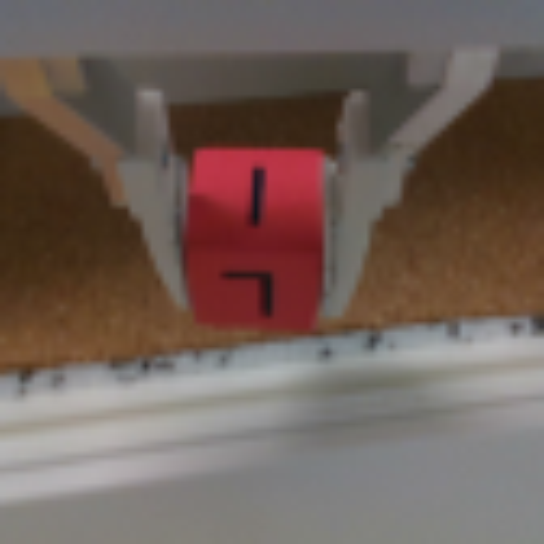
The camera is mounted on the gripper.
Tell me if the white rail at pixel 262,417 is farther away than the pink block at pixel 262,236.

yes

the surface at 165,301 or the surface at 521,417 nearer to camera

the surface at 521,417

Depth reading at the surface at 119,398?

9.6 inches

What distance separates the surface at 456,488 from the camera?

8.2 inches

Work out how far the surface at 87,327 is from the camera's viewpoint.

10.1 inches

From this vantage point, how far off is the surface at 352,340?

10.0 inches

